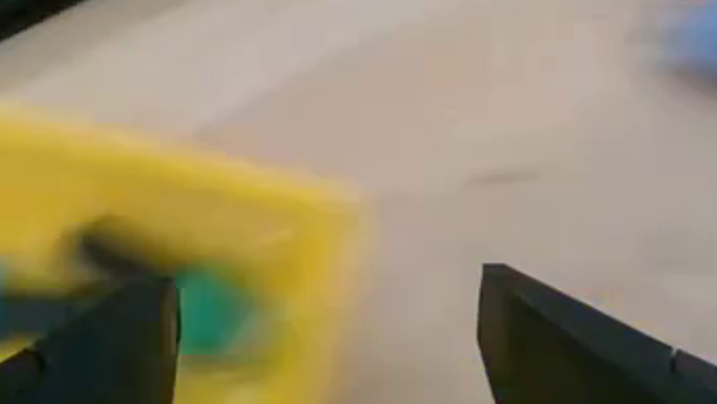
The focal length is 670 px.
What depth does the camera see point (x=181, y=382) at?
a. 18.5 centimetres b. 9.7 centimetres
a.
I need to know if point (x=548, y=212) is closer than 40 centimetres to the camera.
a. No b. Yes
b.
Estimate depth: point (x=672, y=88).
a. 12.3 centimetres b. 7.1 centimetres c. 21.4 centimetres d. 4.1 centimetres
c.
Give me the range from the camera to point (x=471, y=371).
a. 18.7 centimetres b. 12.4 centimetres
a.
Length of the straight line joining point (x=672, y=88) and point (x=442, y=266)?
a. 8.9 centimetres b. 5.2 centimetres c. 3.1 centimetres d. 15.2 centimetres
a.
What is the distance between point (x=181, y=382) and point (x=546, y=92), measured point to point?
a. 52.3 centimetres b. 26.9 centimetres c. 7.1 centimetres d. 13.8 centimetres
d.
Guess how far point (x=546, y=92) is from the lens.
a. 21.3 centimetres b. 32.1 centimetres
a.
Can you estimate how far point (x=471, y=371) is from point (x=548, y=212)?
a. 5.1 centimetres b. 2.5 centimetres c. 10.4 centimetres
a.
